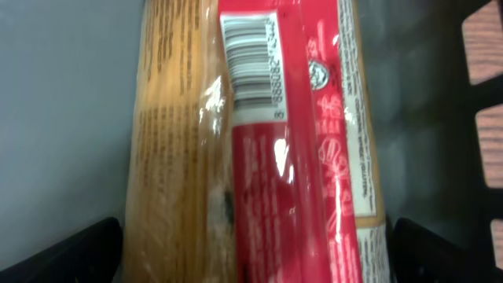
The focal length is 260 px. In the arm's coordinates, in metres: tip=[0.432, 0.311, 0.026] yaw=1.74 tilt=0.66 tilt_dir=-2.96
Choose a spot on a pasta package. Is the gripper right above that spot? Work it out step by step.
Pasta package: pixel (178, 229)
Going straight down, the gripper lands at: (249, 232)
Gap right in the picture ≈ -0.020 m
Gap up in the picture ≈ 0.004 m
Picture right, in the arm's axes = (cos(yaw), sin(yaw)) = (cos(1.74), sin(1.74)) = (-0.168, 0.986)
Picture up, in the arm's axes = (-sin(yaw), cos(yaw)) = (-0.986, -0.168)
Move = gap right · picture right + gap up · picture up = -0.020 · (-0.168, 0.986) + 0.004 · (-0.986, -0.168) = (-0.001, -0.020) m
Goal = tip + move = (0.432, 0.311) + (-0.001, -0.020) = (0.431, 0.291) m
Length of the move = √((-0.001)² + (-0.020)²) = 0.02002 m
Lined up (within 0.02 m)? 0.02002 ≥ 0.02, so no
